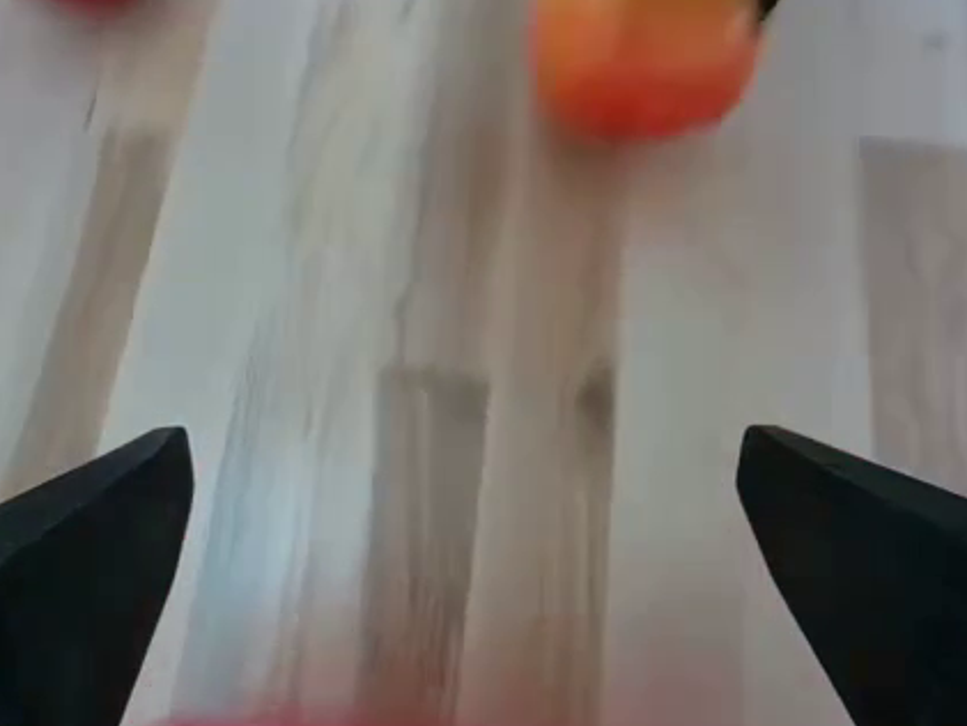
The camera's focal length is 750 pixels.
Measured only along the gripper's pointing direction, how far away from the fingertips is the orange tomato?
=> 140 millimeters.
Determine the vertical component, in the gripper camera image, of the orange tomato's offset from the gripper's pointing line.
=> Up 73 millimeters.
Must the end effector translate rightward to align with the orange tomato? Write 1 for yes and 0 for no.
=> 1
